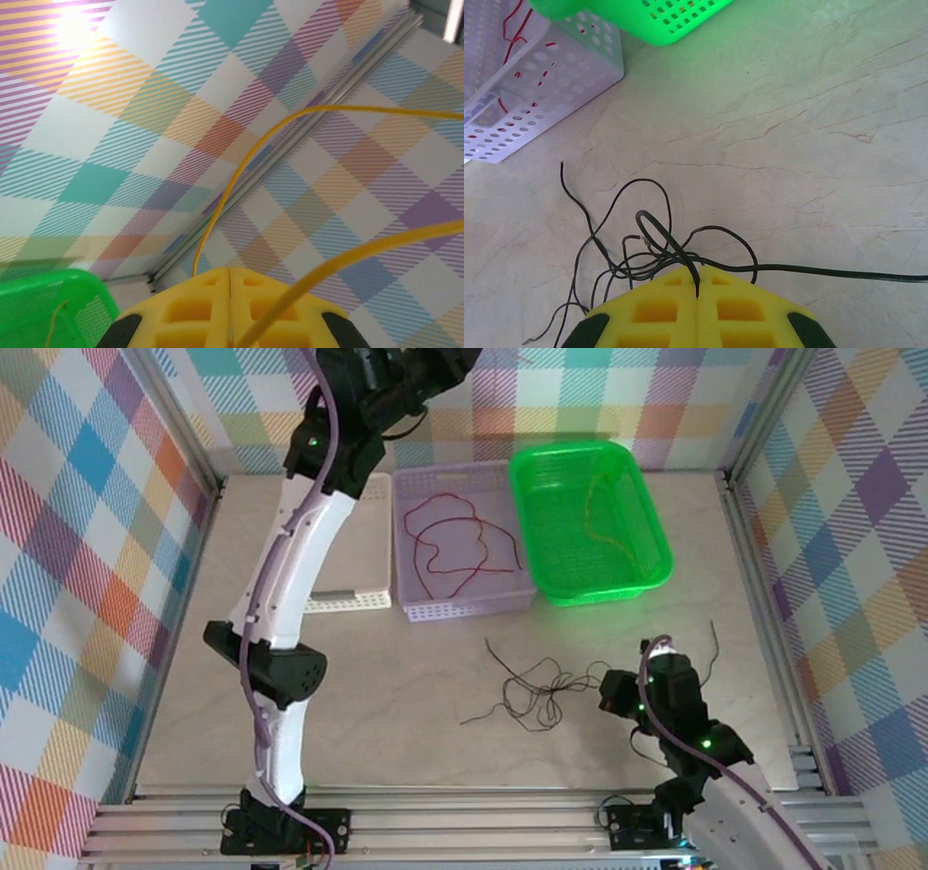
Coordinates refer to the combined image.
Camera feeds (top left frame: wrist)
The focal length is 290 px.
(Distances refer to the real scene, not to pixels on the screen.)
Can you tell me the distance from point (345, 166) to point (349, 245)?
0.590 ft

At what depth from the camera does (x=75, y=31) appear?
29.2 cm

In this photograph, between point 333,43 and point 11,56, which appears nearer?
point 11,56

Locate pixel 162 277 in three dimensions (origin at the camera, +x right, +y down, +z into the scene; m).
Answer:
(-0.198, 0.312, 0.865)

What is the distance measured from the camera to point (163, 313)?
0.213 feet

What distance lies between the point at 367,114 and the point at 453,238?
303 millimetres

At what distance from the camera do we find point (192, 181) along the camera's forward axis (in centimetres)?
63.2

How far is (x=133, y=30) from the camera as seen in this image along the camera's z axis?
1.064 feet

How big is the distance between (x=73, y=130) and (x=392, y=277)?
2.089 feet

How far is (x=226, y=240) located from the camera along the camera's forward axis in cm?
78.9

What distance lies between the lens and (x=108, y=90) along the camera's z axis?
0.361 m

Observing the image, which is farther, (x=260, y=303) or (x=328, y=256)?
(x=328, y=256)

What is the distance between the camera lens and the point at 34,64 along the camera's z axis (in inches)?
11.53

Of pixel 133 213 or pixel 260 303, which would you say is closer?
pixel 260 303

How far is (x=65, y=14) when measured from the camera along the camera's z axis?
27.7cm

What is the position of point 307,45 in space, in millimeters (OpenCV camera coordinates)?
(146, -235, 516)

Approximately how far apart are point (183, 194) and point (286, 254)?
0.948 feet

